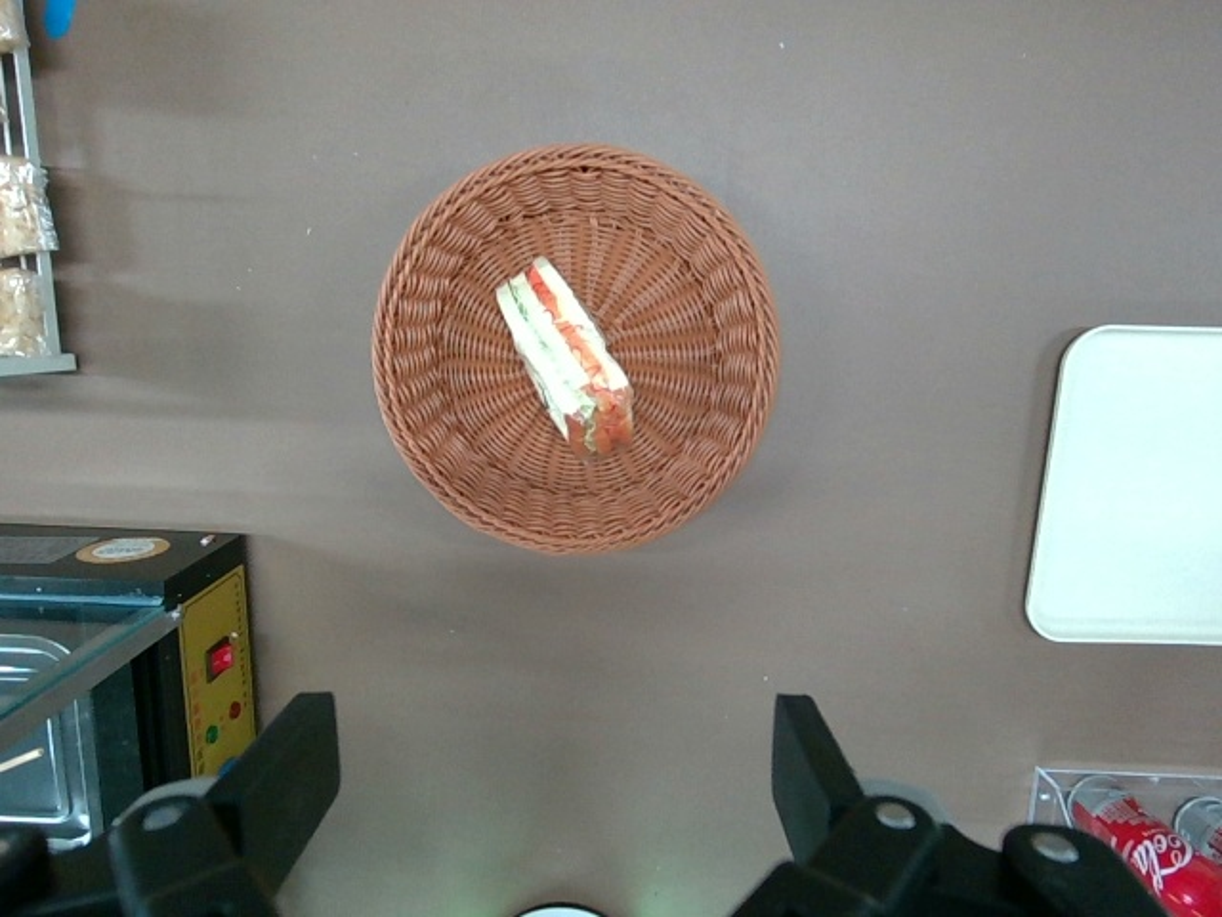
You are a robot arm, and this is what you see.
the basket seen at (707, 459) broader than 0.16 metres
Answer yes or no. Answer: Yes
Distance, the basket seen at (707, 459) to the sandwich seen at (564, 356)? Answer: 14.5 centimetres
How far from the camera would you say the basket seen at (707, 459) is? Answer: 56.7 centimetres
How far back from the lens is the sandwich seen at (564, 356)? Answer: 49.3 centimetres
